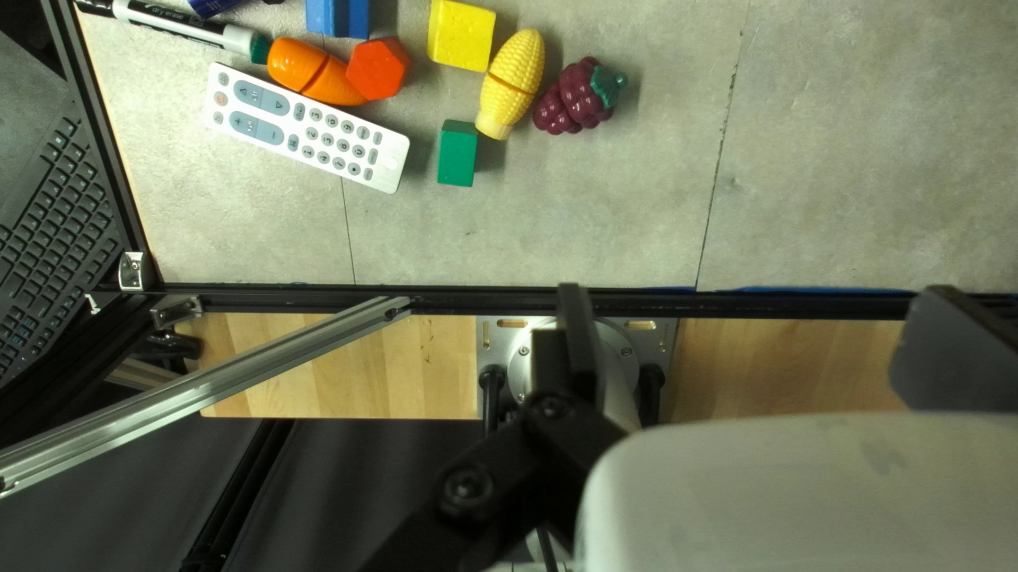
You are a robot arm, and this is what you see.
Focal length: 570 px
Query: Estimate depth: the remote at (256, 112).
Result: ~417 mm
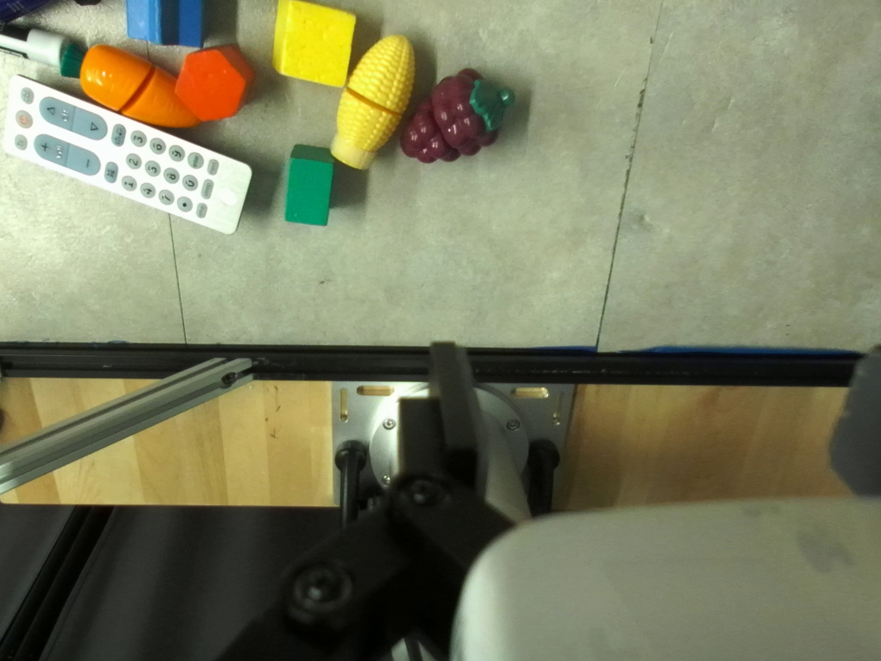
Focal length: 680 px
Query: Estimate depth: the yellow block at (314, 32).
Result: ~383 mm
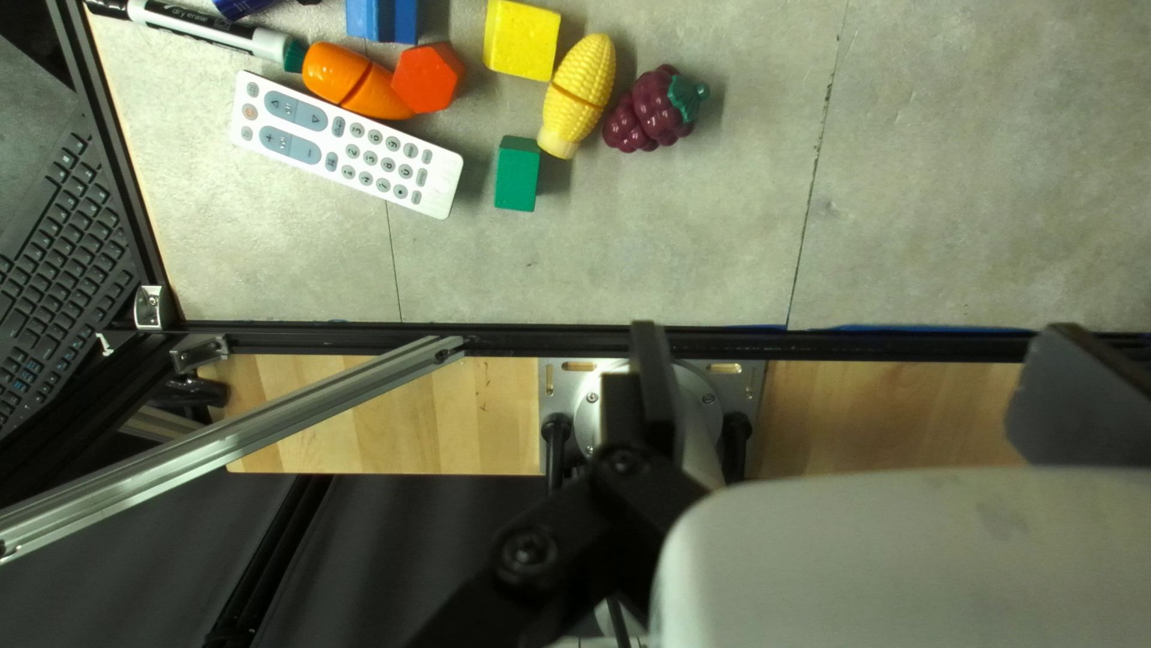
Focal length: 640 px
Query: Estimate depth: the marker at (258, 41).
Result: ~396 mm
